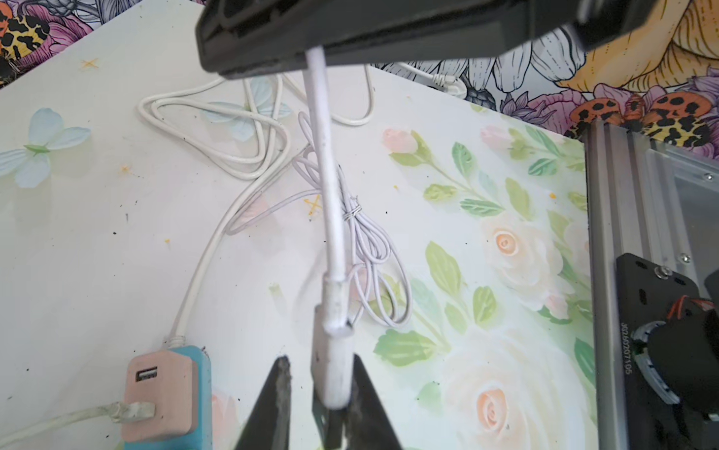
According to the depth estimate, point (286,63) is 8.3 cm from the camera.
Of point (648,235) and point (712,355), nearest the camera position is point (712,355).
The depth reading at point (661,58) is 43.1 cm.
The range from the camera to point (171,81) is 40.5 cm.
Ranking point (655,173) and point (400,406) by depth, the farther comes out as point (655,173).
